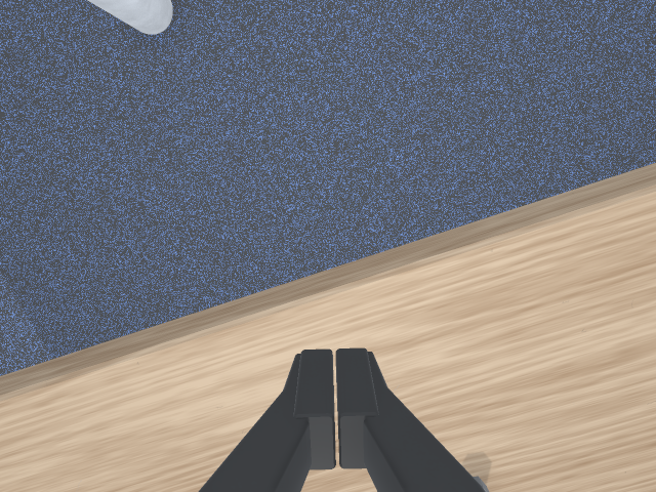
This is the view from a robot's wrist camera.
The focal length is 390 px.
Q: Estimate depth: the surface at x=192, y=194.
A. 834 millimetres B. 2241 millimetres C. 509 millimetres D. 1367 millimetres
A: A. 834 millimetres
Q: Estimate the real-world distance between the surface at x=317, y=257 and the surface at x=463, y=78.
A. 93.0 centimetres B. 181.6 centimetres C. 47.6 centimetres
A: C. 47.6 centimetres
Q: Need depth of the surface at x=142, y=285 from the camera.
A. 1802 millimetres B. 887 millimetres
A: B. 887 millimetres
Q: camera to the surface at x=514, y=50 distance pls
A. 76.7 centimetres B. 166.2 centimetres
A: A. 76.7 centimetres
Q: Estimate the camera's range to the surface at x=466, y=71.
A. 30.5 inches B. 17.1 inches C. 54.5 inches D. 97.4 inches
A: A. 30.5 inches
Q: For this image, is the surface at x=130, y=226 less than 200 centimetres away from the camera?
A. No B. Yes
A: B. Yes
